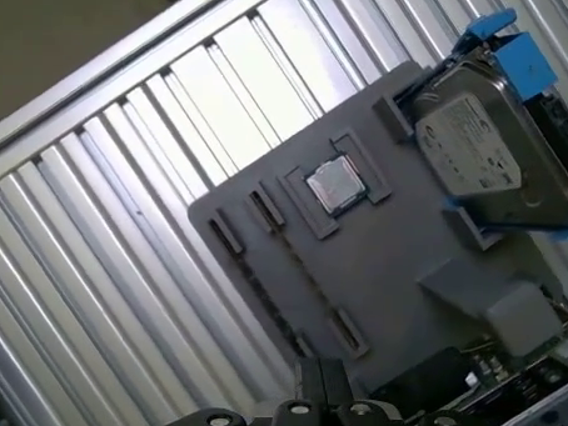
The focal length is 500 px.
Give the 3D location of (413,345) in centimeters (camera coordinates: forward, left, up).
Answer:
(37.0, -9.8, -10.0)

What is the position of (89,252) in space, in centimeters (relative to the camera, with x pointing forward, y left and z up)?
(37.6, 14.9, -3.1)

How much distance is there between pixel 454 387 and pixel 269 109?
231mm

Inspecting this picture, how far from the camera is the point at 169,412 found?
1.239 ft

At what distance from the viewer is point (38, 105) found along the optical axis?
1.213ft

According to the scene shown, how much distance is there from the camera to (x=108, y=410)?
378mm

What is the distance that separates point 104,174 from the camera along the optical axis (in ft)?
1.23

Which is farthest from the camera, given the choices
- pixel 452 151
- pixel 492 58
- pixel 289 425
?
pixel 452 151

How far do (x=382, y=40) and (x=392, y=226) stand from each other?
0.14m

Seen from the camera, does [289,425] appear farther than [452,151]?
No

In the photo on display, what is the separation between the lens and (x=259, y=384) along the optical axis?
37.7cm

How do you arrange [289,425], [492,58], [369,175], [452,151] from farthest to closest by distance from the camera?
[369,175]
[452,151]
[492,58]
[289,425]

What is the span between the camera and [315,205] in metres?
0.36

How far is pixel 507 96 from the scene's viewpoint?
0.734 feet

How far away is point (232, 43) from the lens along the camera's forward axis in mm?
373

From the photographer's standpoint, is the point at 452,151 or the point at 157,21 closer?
the point at 452,151

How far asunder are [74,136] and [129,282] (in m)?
0.12

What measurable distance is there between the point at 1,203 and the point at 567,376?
42.9 centimetres

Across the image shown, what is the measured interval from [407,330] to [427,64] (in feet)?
0.66

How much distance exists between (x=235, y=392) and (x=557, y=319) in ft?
0.78

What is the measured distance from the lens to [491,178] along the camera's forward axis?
28.6 cm

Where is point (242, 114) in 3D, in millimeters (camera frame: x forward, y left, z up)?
(374, 32, 74)

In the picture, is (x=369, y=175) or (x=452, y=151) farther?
(x=369, y=175)
